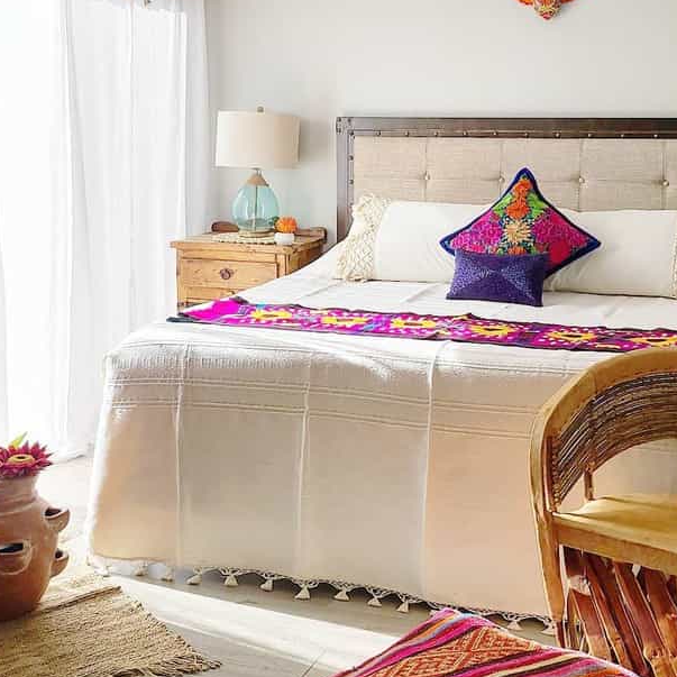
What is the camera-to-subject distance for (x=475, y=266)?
13.6ft

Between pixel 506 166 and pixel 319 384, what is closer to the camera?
pixel 319 384

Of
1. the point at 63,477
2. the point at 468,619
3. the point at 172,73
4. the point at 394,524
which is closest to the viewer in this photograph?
the point at 468,619

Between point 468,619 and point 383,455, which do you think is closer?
point 468,619

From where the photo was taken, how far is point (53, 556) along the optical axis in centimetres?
318

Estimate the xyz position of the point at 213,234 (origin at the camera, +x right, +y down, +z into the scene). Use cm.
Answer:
(-57, -48, 551)

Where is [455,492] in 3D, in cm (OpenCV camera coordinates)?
(30, 40, 309)

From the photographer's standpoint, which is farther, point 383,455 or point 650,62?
point 650,62

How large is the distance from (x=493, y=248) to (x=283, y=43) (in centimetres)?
175

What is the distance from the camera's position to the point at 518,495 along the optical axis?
9.94ft

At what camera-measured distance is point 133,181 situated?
508 centimetres

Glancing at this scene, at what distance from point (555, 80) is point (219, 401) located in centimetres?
237

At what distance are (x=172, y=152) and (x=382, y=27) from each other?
1.08m

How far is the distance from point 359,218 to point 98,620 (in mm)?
2213

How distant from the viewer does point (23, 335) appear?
14.8ft

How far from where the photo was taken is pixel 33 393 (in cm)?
457

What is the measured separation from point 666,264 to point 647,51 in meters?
1.07

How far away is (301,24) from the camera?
5363mm

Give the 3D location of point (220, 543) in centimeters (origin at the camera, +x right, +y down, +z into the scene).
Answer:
(-33, 58, 338)

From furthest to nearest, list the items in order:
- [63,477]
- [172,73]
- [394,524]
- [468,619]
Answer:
[172,73], [63,477], [394,524], [468,619]

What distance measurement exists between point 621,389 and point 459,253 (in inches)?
58.8

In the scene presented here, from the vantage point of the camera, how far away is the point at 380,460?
3.18 metres

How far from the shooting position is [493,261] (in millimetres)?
4127
